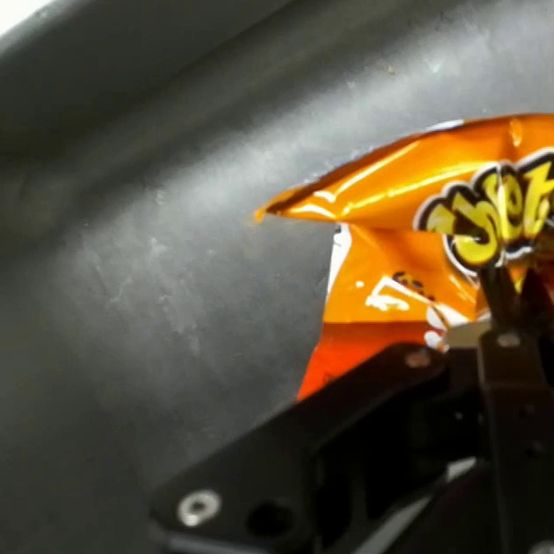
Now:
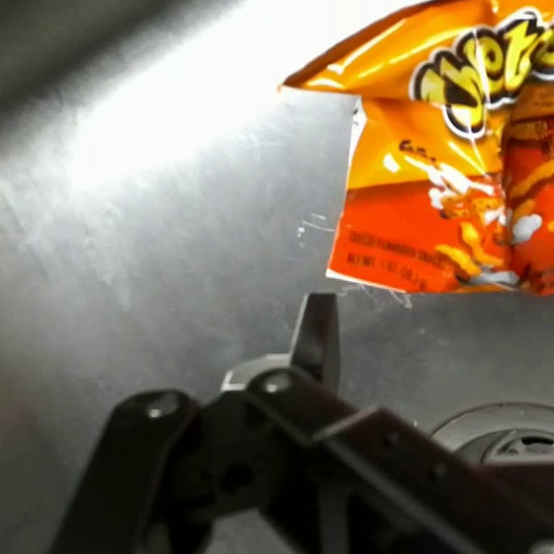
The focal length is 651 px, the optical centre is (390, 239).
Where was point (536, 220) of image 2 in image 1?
hidden
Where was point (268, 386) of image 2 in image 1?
on the gripper
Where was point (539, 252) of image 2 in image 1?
hidden
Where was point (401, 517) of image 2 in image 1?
on the gripper
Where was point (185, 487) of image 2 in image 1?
on the gripper
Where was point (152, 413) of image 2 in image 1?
on the gripper
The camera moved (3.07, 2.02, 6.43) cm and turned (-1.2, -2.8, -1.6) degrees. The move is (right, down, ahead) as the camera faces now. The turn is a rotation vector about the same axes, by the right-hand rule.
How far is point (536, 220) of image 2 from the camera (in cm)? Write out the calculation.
Match in image 1: hidden, so can't triangulate
Estimated depth ≈ 20.9 cm
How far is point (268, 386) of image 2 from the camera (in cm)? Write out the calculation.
Match in image 1: it moves with the camera, so can't triangulate
Estimated depth ≈ 11.1 cm
